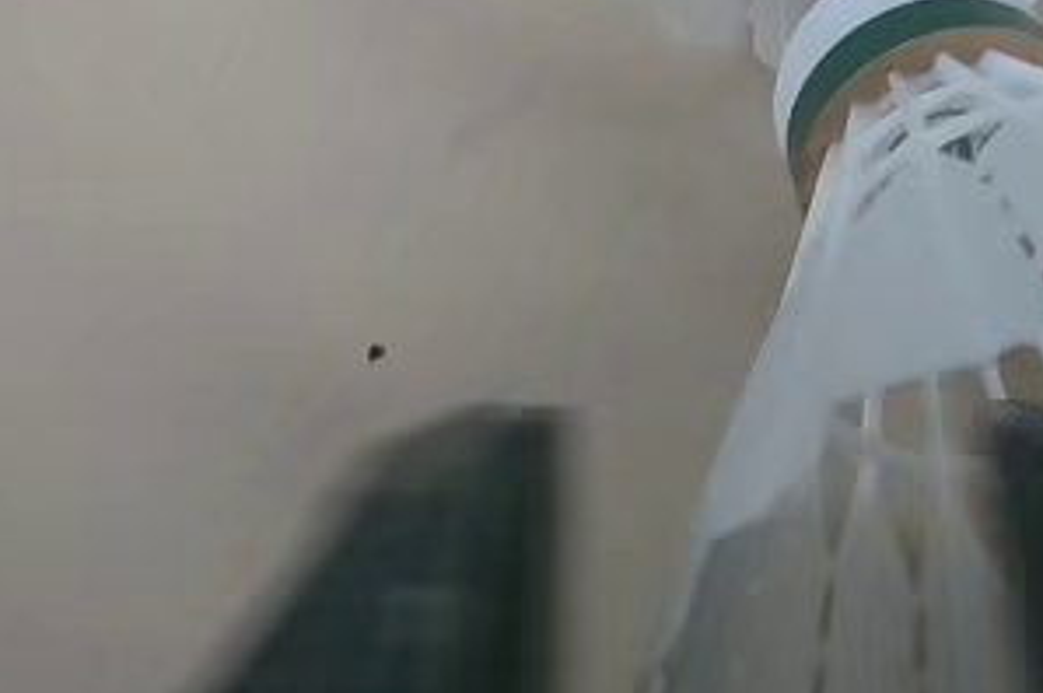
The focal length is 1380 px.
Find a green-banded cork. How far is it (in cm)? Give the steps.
Pixel: (908, 15)
Endpoints: (774, 114), (1020, 4)
Apparent size = sqrt((1020 - 774)^2 + (114 - 4)^2) = 269 px
Actual size ≈ 2.5 cm
Depth = focal length * actual size / apparent size = 1380 * 2.5 / 269 = 12.8 cm
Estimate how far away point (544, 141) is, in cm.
15.4
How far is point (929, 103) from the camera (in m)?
0.12
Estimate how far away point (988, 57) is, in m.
0.12
